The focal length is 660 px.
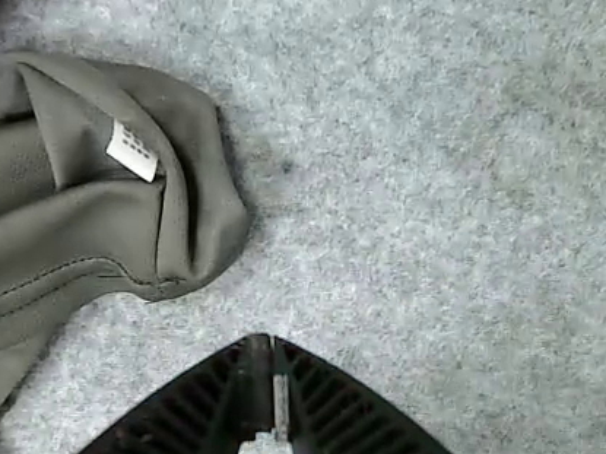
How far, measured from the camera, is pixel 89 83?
17.5 cm

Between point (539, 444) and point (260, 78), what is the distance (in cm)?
16.2

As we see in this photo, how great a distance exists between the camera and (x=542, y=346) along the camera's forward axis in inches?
8.95

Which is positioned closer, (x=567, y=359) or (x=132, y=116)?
(x=132, y=116)

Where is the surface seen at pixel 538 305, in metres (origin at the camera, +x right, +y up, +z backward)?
(0.079, -0.026, -0.223)

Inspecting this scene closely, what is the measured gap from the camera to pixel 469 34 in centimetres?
19.8

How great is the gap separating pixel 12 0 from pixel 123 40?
1.29 inches

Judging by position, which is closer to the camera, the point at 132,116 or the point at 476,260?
the point at 132,116

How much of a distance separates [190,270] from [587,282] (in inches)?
5.13

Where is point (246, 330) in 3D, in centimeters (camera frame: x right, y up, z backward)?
(-1.9, -3.5, -22.4)

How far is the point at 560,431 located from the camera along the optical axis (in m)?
0.237

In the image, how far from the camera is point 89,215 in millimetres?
186

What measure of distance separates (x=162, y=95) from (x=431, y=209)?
9.0 centimetres

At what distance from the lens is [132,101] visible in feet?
0.581

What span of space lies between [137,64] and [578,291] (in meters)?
0.158

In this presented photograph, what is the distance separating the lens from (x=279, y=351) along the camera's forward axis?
0.412 feet

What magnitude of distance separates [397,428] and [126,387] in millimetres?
152

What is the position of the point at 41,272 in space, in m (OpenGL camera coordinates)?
(-0.076, -0.013, -0.193)

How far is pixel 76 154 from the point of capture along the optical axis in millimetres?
177

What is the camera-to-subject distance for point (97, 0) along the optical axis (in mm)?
192
